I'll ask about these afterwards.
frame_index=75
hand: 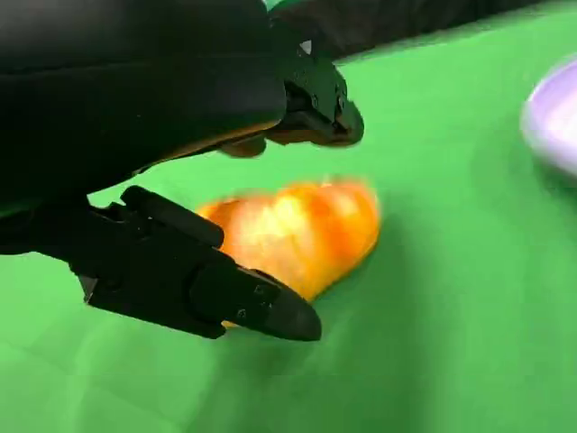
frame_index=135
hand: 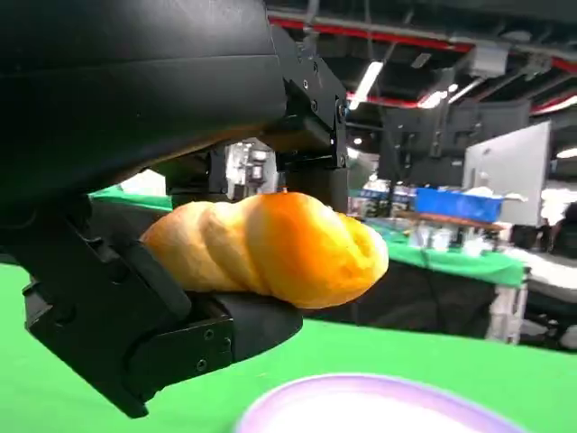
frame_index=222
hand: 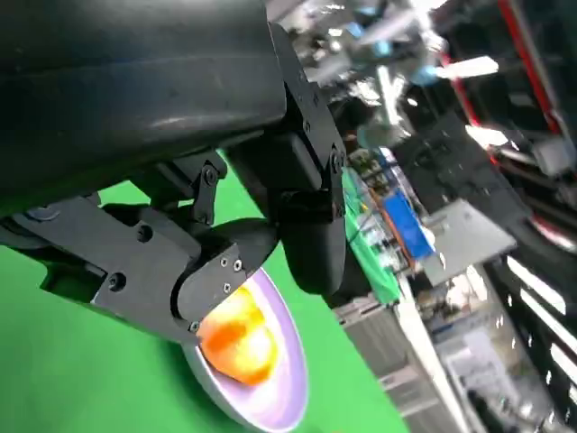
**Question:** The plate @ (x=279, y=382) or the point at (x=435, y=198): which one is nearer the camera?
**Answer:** the plate @ (x=279, y=382)

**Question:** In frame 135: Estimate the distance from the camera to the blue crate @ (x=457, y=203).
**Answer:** 101cm

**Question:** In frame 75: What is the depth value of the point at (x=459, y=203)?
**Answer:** 18cm

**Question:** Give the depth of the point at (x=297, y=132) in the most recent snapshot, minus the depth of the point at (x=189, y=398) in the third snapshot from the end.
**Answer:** -3cm

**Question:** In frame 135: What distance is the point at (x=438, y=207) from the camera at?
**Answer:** 103cm

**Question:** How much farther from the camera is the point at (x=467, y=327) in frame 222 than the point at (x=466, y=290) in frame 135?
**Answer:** 364cm

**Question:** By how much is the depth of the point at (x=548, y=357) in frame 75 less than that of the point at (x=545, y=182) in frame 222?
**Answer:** 462cm

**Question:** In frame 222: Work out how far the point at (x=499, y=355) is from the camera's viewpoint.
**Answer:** 443cm

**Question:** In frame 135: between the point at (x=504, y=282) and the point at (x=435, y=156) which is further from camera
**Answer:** the point at (x=435, y=156)

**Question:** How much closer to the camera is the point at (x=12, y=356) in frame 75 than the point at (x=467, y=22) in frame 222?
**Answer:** 443cm

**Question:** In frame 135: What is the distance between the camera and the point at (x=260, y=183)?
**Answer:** 166cm

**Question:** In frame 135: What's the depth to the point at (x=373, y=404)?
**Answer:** 28cm

